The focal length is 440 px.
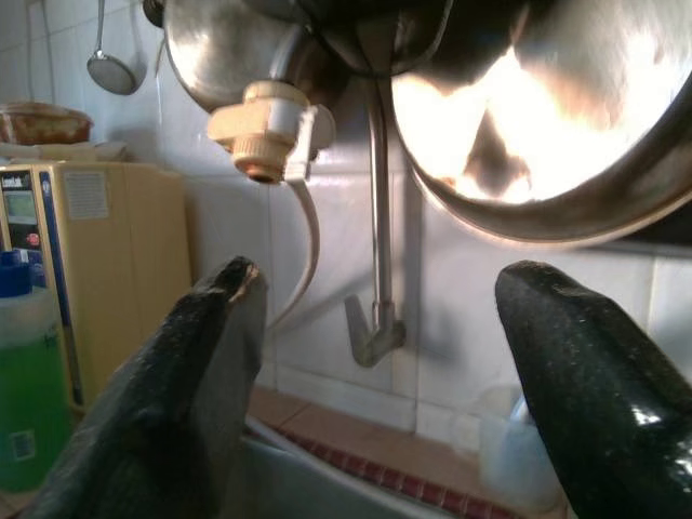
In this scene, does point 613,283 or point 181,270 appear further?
point 181,270

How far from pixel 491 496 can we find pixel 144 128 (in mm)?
605

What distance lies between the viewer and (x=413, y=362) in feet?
1.458

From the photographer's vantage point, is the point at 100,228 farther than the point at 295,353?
No

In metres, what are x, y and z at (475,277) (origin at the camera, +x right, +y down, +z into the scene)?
(0.118, 0.018, 0.400)

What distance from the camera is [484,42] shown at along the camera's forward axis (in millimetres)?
289

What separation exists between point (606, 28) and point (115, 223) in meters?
0.462

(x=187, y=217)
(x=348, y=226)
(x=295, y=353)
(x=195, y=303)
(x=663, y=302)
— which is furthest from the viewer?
(x=187, y=217)

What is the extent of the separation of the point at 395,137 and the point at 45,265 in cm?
37.7

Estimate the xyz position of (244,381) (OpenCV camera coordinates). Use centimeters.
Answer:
(-1.9, 2.4, 8.2)

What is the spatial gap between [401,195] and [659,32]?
231 mm

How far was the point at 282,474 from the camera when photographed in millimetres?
435

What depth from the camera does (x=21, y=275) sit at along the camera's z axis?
1.209 ft

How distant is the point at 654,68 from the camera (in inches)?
9.07

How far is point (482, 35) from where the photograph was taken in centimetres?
28.9

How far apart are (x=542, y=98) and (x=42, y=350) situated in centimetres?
43.6

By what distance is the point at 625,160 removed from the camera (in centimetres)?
25.2

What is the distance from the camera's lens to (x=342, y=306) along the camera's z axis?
478mm

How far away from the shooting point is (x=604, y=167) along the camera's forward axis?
0.258 metres

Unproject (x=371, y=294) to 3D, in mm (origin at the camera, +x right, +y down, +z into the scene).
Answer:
(26, 39, 457)

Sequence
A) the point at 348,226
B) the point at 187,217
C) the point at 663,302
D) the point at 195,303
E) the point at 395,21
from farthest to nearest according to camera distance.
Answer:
the point at 187,217 → the point at 348,226 → the point at 663,302 → the point at 395,21 → the point at 195,303

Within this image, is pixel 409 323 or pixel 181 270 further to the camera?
pixel 181 270

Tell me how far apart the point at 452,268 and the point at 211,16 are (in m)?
0.298
